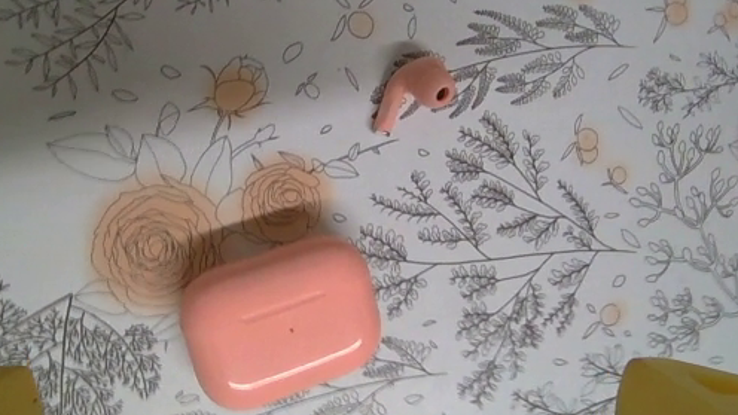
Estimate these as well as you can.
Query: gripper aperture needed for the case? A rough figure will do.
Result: 58 mm
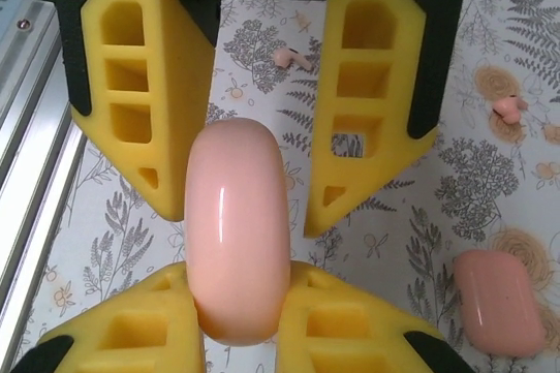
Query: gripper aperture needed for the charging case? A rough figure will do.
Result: 20 mm
